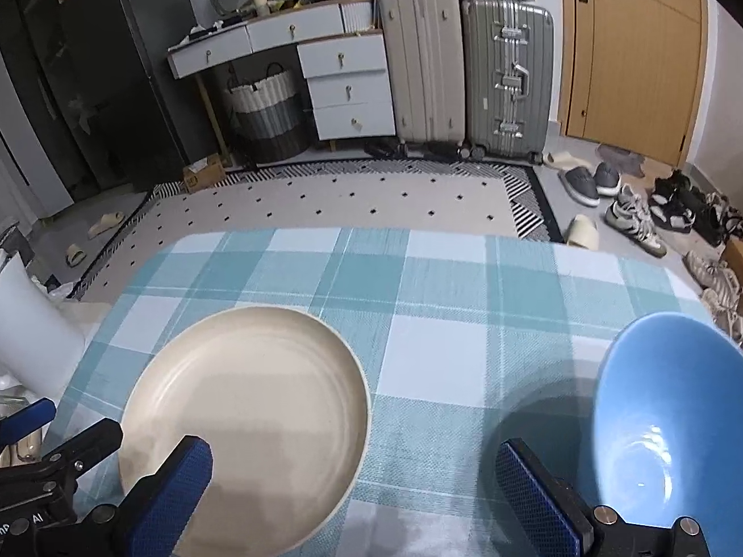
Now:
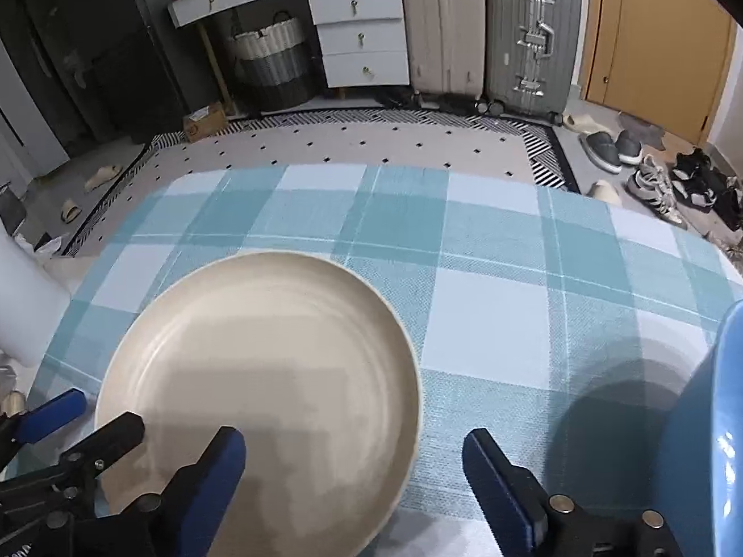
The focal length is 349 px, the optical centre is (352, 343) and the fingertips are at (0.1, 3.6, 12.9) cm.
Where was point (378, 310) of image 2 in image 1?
[341, 351]
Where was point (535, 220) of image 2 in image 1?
[481, 268]
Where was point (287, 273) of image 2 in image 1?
[271, 323]
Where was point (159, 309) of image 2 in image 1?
[170, 352]
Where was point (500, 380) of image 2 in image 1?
[442, 401]
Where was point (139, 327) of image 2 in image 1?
[155, 366]
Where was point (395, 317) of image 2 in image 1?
[352, 355]
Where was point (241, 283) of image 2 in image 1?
[235, 331]
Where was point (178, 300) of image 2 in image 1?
[186, 345]
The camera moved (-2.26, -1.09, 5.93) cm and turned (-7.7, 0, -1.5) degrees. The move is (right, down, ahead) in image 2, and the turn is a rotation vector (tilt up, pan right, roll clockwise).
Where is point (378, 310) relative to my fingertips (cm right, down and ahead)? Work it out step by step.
In image 1: (341, 351)
Lens distortion: small
Corrected for the turn = (341, 351) rotated by (7.7, 0, 1.5) degrees = (341, 304)
Parallax in x = 341 − 378 = -37 px
Pixels from centre = 341 − 352 = -11 px
Depth = (focal length × move right − pixels from centre × move ahead) ÷ parallax = (349 × (-2.26) − (-11) × 5.93) ÷ (-37) = (-788.74 − (-65.23)) ÷ (-37) = -723.51 ÷ (-37) = 19.6 cm
Right of the camera = (x − centre x) × depth ÷ focal length = (378 − 352) × 19.6 ÷ 349 = 1.5 cm
Down from the camera = (y − centre y) × depth ÷ focal length = (310 − 343) × 19.6 ÷ 349 = -1.9 cm
Offset = (right, down, depth) − fingertips = (1.5, -1.9, 19.6) − (0.1, 3.6, 12.9) = (1.4, -5.5, 6.7) cm
Is that point where the fingertips would close? no
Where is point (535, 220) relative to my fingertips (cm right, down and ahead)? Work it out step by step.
In image 1: (481, 268)
Lens distortion: too large to triangulate
Depth by eye ≈ 24.2 cm
Right of the camera ≈ 14.9 cm
Down from the camera ≈ -10.0 cm
Offset = (right, down, depth) − fingertips = (14.9, -10.0, 24.2) − (0.1, 3.6, 12.9) = (14.8, -13.6, 11.3) cm
Is that point where the fingertips would close? no
